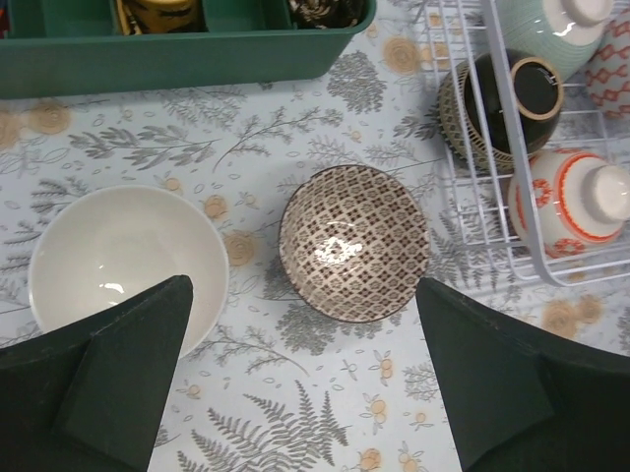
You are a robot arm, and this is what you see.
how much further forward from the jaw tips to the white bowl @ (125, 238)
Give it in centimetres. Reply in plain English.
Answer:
The remaining forward travel before the fingers are even with the white bowl @ (125, 238) is 10.7 cm.
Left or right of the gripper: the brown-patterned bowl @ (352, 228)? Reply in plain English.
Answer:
Relative to the gripper, the brown-patterned bowl @ (352, 228) is on the right.
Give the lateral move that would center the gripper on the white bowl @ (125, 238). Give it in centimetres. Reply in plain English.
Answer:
The left/right displacement of the white bowl @ (125, 238) relative to the tool tip is 13.9 cm to the left.
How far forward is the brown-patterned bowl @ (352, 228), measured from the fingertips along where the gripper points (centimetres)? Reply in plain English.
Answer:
The forward offset of the brown-patterned bowl @ (352, 228) from the gripper's fingertips along the tool axis is 13.9 cm.
